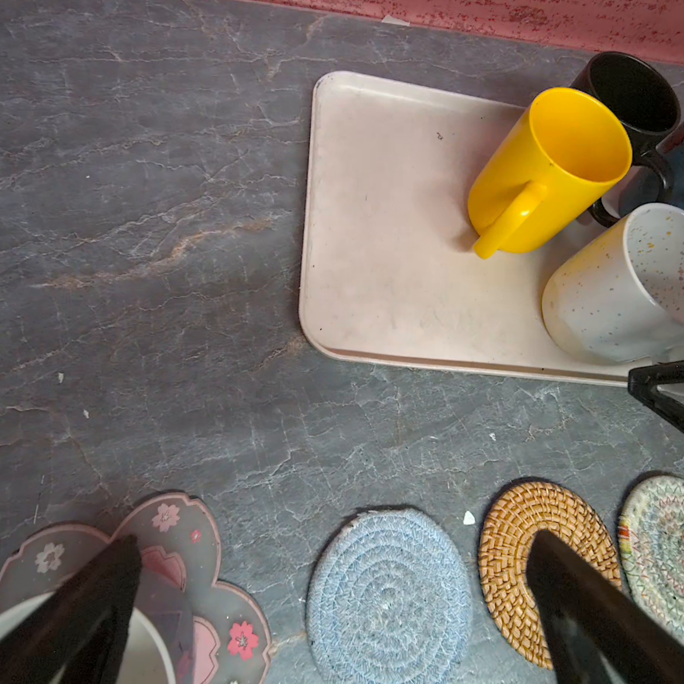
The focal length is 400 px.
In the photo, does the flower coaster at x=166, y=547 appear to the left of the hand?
yes
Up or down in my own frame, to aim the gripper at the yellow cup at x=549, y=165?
up
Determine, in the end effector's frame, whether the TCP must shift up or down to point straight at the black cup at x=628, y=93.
up
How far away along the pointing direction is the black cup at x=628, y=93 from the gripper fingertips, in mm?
321 millimeters
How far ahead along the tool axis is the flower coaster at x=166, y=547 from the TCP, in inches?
3.8 inches
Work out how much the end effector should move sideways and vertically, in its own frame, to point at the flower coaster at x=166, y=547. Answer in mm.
left 98 millimeters and down 127 millimeters
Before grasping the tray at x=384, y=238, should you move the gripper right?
yes
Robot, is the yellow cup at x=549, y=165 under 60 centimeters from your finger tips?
yes
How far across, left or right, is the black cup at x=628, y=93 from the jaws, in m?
right 0.256 meters
